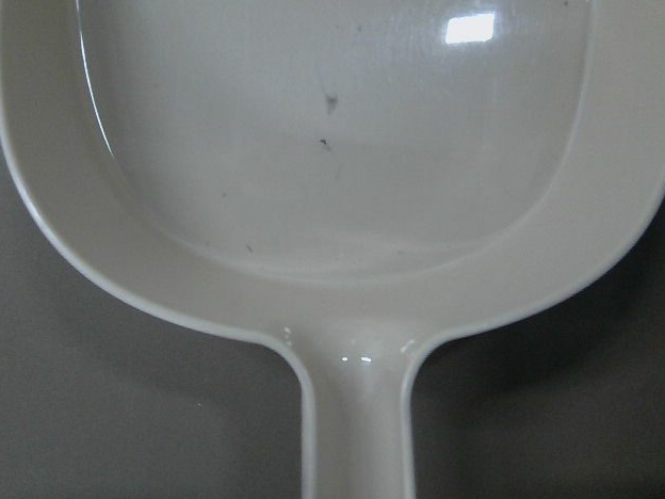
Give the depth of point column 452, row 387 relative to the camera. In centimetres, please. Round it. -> 20 centimetres
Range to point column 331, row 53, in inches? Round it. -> 8 inches
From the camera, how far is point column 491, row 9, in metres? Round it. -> 0.20 metres
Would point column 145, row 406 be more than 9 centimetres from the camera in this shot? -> Yes
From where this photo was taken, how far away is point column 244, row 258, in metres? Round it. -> 0.19 metres
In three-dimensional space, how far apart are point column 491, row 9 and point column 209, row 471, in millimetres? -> 218 millimetres
